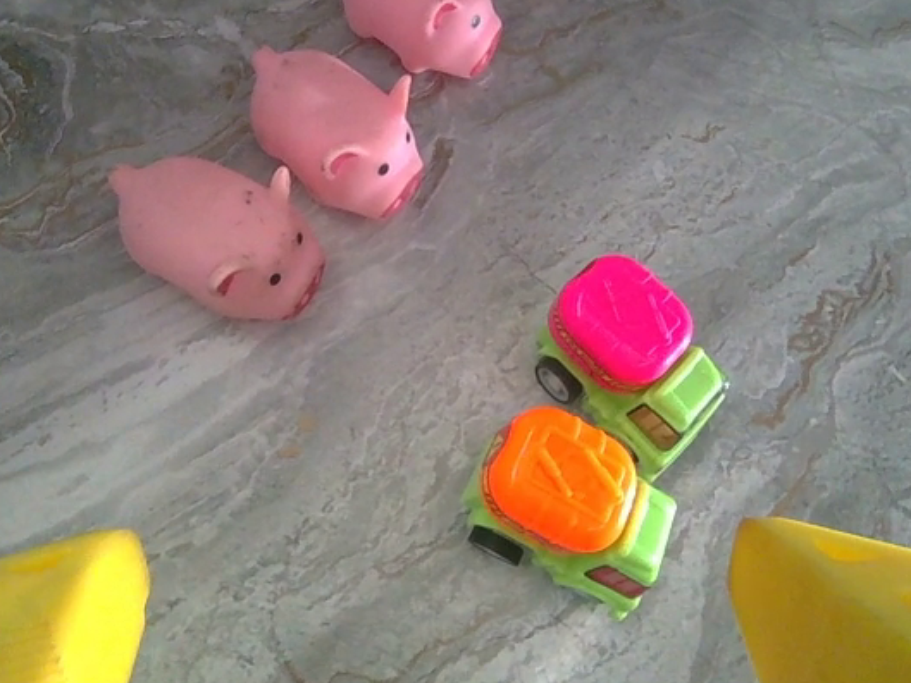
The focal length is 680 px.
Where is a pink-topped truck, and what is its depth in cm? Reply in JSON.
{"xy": [631, 344], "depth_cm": 14.8}
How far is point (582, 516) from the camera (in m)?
0.13
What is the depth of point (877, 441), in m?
0.19
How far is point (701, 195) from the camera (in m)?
0.20
